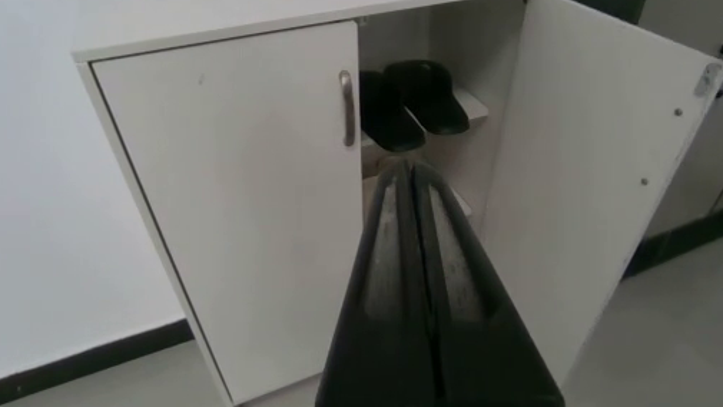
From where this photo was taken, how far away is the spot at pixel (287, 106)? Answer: 44 cm
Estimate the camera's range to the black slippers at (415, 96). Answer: 66 cm
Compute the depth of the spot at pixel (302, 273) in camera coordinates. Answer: 59 cm
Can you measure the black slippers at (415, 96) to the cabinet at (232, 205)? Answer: 31 cm
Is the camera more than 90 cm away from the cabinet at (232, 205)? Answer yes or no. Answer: no
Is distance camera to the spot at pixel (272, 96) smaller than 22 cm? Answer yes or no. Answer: no
